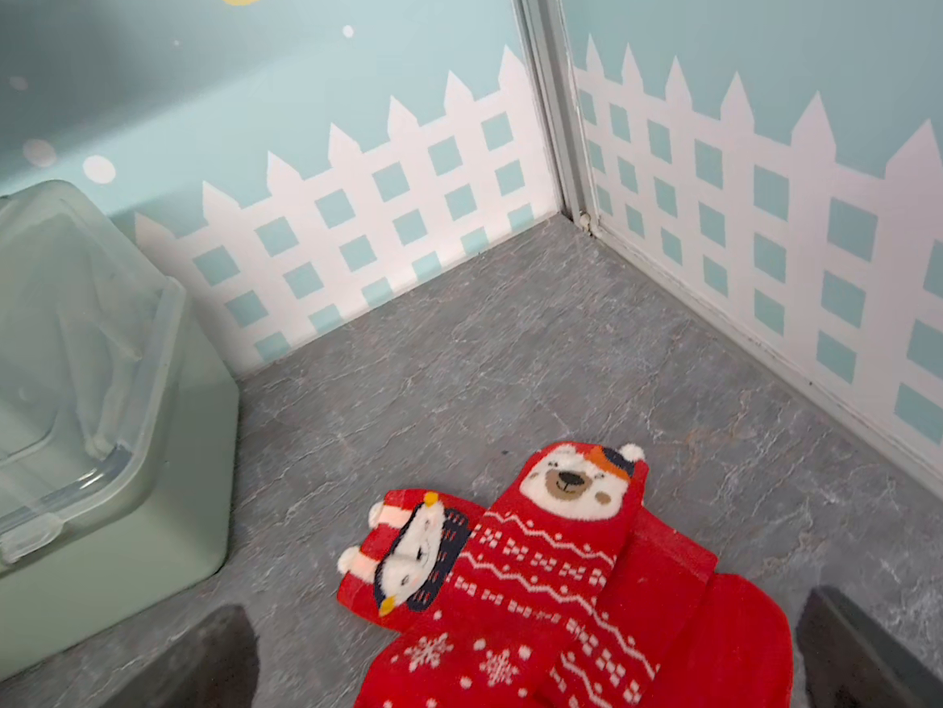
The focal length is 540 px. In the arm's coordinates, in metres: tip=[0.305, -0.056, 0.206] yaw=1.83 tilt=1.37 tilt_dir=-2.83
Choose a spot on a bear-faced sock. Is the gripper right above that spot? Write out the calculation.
Bear-faced sock: at (574, 541)
Spot straight below the gripper: below the image
Error right in the image ≈ -0.018 m
Error up in the image ≈ 0.126 m
Image right, in the arm's axes = (cos(yaw), sin(yaw)) = (cos(1.83), sin(1.83)) = (-0.256, 0.967)
Image up, in the arm's axes = (-sin(yaw), cos(yaw)) = (-0.967, -0.256)
Move = error right × image right + error up × image up = -0.018 × (-0.256, 0.967) + 0.126 × (-0.967, -0.256) = (-0.117, -0.050) m
Goal = tip + move = (0.305, -0.056) + (-0.117, -0.050) = (0.188, -0.106) m
Length of the move = √((-0.117)² + (-0.050)²) = 0.127 m
Lined up (within 0.02 m)? 0.127 ≥ 0.02, so no
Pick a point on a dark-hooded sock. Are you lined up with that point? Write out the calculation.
Dark-hooded sock: at (414, 561)
Spot straight below the gripper: below the image
Error right in the image ≈ -0.120 m
Error up in the image ≈ 0.137 m
Image right, in the arm's axes = (cos(yaw), sin(yaw)) = (cos(1.83), sin(1.83)) = (-0.256, 0.967)
Image up, in the arm's axes = (-sin(yaw), cos(yaw)) = (-0.967, -0.256)
Move = error right × image right + error up × image up = -0.120 × (-0.256, 0.967) + 0.137 × (-0.967, -0.256) = (-0.102, -0.151) m
Goal = tip + move = (0.305, -0.056) + (-0.102, -0.151) = (0.203, -0.207) m
Length of the move = √((-0.102)² + (-0.151)²) = 0.182 m
Lined up (within 0.02 m)? 0.182 ≥ 0.02, so no
